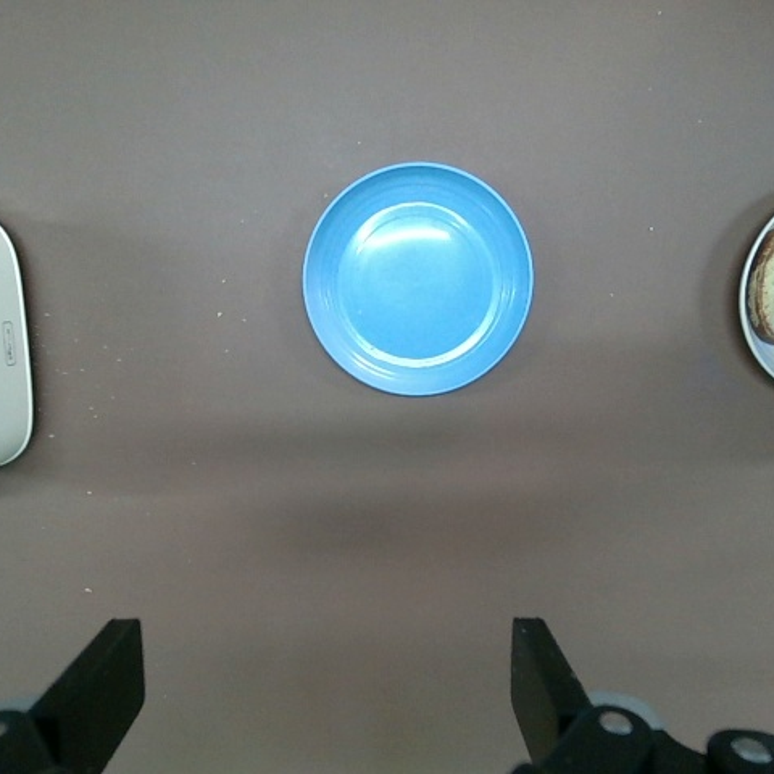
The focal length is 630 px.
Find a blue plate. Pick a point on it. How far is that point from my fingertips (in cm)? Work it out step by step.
Where the fingertips would meet: pixel (330, 630), depth ≈ 16.4 cm
Blue plate: pixel (416, 265), depth ≈ 55.6 cm
Forward = object depth - fingertip depth = 55.6 - 16.4 = 39.2 cm
Right of the fingertips ≈ 5.2 cm
Down from the fingertips ≈ -17.7 cm
Straight-line distance = √(forward² + right² + down²) = √(39.2² + 5.2² + (-17.7)²) = 43.3 cm
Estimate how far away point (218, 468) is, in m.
0.596
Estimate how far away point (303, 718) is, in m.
0.643
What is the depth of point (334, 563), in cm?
61.3
